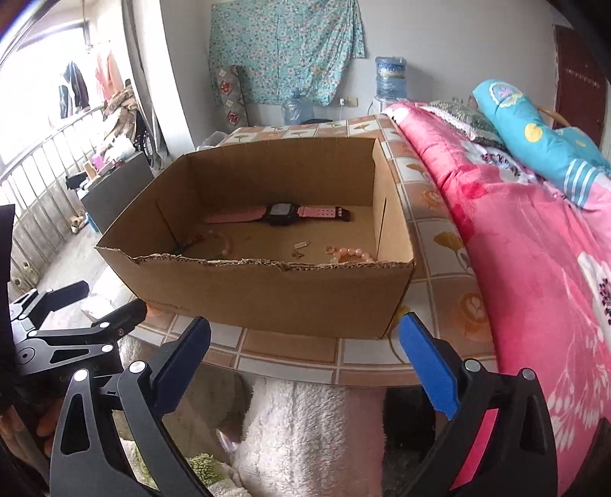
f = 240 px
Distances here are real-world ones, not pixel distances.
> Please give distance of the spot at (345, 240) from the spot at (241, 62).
approximately 2146 mm
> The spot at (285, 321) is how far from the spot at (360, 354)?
approximately 78 mm
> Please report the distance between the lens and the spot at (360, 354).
approximately 201 mm
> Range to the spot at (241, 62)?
approximately 1526 mm
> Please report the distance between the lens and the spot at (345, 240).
approximately 307 mm
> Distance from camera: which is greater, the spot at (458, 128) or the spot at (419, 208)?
the spot at (458, 128)
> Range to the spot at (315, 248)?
approximately 303 mm
